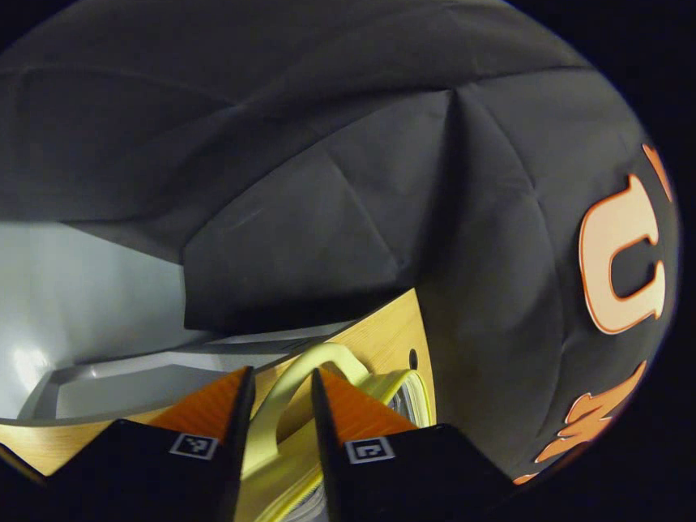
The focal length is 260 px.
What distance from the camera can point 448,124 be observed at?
49.7 centimetres

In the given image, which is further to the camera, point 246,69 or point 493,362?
point 493,362

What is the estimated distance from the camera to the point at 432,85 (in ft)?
1.40

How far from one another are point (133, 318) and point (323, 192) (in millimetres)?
788

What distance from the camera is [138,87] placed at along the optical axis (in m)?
0.19

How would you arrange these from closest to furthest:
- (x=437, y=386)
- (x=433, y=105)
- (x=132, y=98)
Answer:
1. (x=132, y=98)
2. (x=433, y=105)
3. (x=437, y=386)

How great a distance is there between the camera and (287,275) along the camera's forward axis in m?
0.70

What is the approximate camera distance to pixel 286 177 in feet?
1.94

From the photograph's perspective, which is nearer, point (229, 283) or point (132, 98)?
point (132, 98)

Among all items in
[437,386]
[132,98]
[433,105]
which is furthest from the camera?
[437,386]

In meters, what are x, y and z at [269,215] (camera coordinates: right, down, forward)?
(-0.198, -0.134, 0.631)

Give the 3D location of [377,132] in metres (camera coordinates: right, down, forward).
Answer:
(0.084, -0.335, 0.537)

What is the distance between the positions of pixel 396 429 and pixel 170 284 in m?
0.97

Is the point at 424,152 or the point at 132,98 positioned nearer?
the point at 132,98

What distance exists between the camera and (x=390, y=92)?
0.44 meters

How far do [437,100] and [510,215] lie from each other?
33.3 cm

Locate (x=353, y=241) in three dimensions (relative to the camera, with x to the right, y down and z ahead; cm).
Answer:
(1.6, -5.5, 66.2)

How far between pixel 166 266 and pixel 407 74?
1.00 metres

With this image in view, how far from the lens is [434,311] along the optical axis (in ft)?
2.06

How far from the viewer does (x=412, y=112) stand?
499mm

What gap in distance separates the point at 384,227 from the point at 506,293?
355mm

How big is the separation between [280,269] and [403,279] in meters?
0.33

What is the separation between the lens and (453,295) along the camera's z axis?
59.7cm
